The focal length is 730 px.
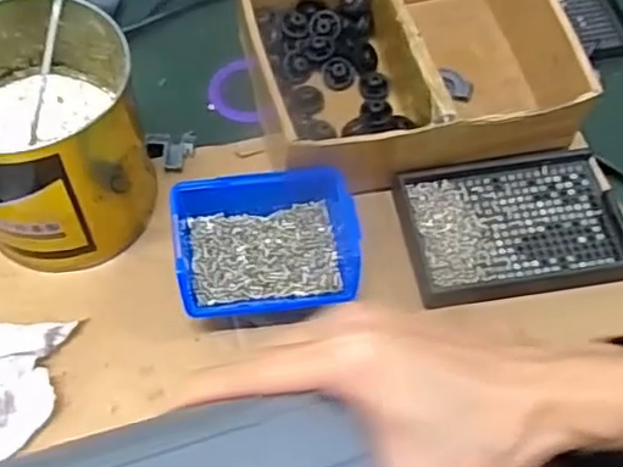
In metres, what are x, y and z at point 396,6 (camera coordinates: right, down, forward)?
(0.056, -0.152, 0.493)

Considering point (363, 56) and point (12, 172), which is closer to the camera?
point (12, 172)

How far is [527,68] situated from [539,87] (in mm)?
23

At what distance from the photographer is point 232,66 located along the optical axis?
55.1cm

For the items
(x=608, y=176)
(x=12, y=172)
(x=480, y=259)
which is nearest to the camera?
(x=12, y=172)

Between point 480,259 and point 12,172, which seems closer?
point 12,172

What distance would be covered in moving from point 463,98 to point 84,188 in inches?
11.20

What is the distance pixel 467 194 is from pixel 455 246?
43mm

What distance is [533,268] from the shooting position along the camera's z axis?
1.549 feet

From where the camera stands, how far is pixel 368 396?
262 mm

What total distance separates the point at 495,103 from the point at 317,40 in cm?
13.8

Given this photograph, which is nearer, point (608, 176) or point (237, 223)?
point (237, 223)

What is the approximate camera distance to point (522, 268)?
0.472 metres

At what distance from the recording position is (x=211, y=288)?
1.461 ft

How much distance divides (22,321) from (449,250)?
0.272 m

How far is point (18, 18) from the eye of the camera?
0.425 metres

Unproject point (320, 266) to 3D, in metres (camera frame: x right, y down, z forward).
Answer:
(0.005, 0.021, 0.455)

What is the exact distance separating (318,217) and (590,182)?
185 millimetres

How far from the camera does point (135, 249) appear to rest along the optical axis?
472 mm

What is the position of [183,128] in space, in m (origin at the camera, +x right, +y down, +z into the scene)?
(-0.093, -0.076, 0.521)

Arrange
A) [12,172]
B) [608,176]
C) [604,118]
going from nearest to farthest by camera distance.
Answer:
1. [12,172]
2. [608,176]
3. [604,118]

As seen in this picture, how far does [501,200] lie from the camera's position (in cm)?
49.4

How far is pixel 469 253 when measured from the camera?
471mm
